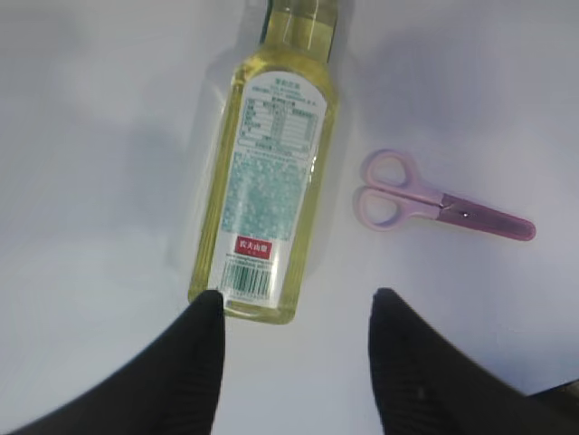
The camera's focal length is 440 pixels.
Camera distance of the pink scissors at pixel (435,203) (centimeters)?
29.3 centimeters, roughly.
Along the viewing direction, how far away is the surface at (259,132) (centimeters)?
It's 22.5 centimeters away.
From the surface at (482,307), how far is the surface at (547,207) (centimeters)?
Just about 8.2 centimeters.
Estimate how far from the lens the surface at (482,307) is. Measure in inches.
12.0 inches, roughly.
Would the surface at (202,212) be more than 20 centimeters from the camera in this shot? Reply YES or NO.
YES
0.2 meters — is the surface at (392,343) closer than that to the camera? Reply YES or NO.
YES
